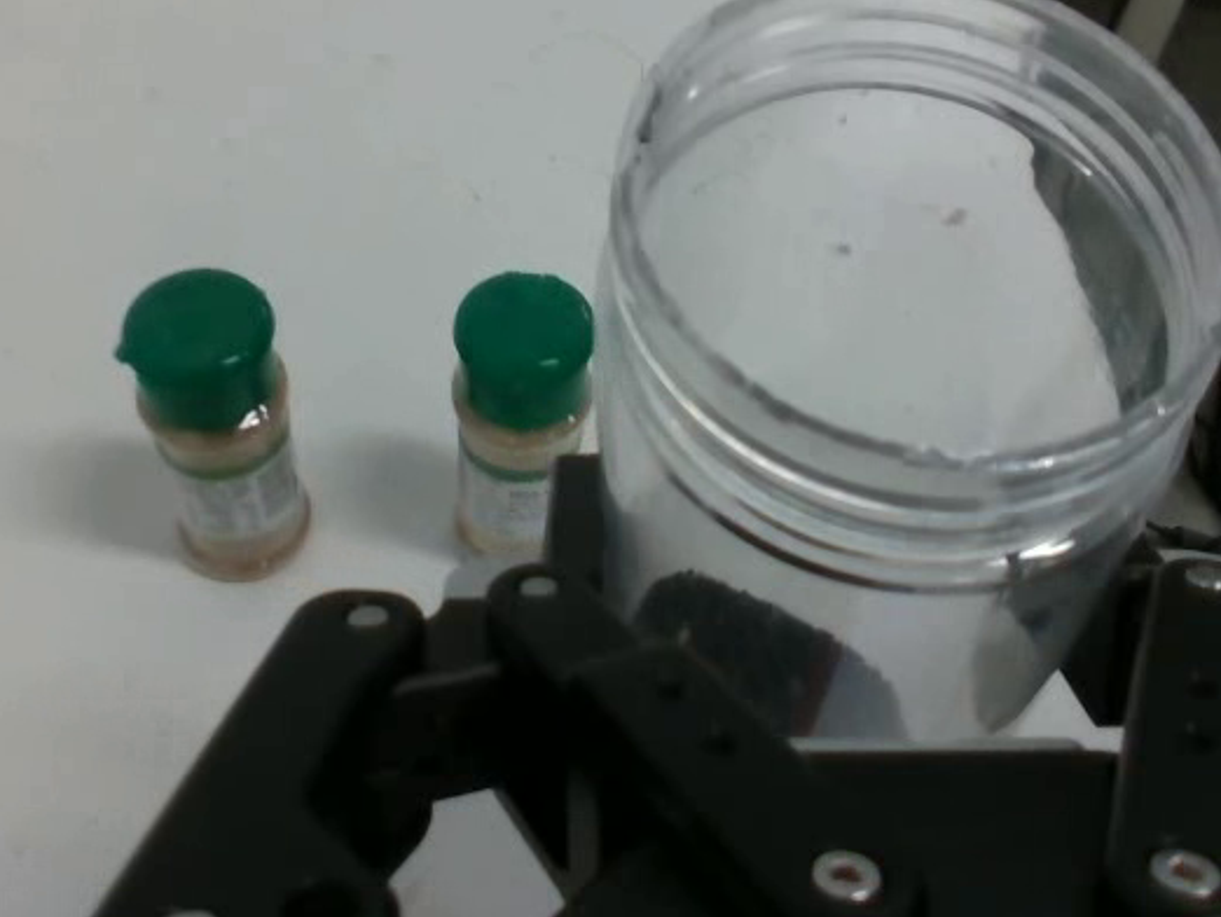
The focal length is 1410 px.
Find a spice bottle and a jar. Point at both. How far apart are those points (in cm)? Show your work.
Spice bottle: at (197, 328), depth ≈ 34.7 cm
Jar: at (997, 164), depth ≈ 17.0 cm
Offset in the image plane ≈ 14.5 cm
Depth offset = 34.7 − 17.0 = 17.7 cm
Total distance = √(offset in the image plane² + depth offset²) = √(14.5² + 17.7²) = 22.9 cm
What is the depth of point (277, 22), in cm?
56.8
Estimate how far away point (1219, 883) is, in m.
0.095
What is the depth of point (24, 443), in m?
0.441
